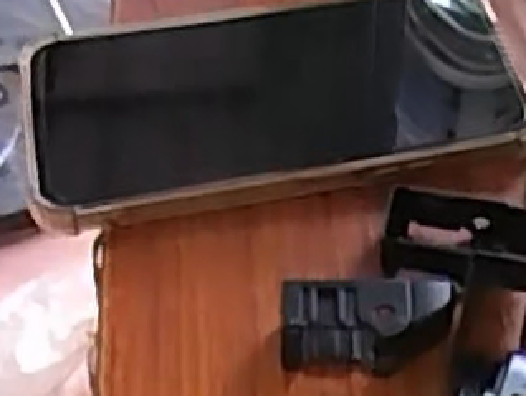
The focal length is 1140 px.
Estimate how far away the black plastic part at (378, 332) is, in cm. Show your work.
Endpoints: (279, 325), (451, 325)
Physical size ≈ 5.0 cm
Apparent size = 451 − 279 = 172 px
Depth = focal length × physical size ÷ apparent size = 1140 × 5.0 ÷ 172 = 33.1 cm
